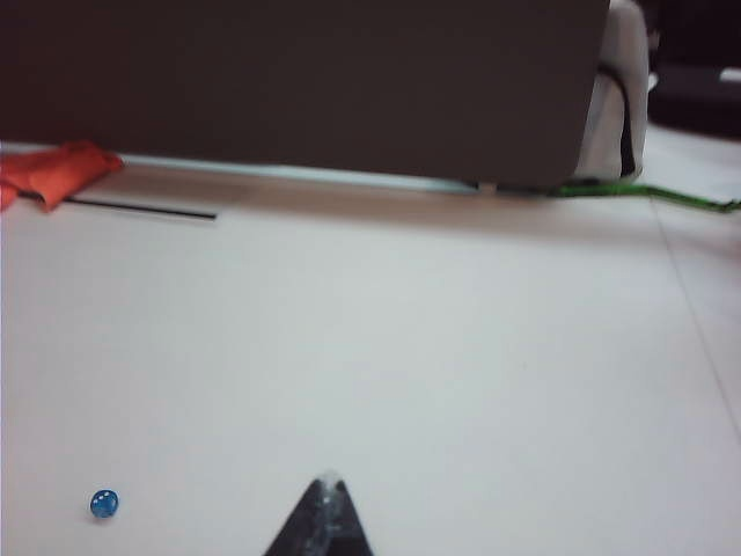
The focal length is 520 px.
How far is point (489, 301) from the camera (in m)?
0.499
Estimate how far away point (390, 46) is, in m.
0.600
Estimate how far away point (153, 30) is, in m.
0.653
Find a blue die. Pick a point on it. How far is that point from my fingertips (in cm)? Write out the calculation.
Where the fingertips would meet: at (327, 481), depth ≈ 9.6 cm
Blue die: at (104, 504), depth ≈ 31.8 cm
Forward = object depth - fingertip depth = 31.8 - 9.6 = 22.2 cm
Right of the fingertips ≈ -15.5 cm
Down from the fingertips ≈ 10.0 cm
Straight-line distance = √(forward² + right² + down²) = √(22.2² + (-15.5)² + 10.0²) = 28.9 cm
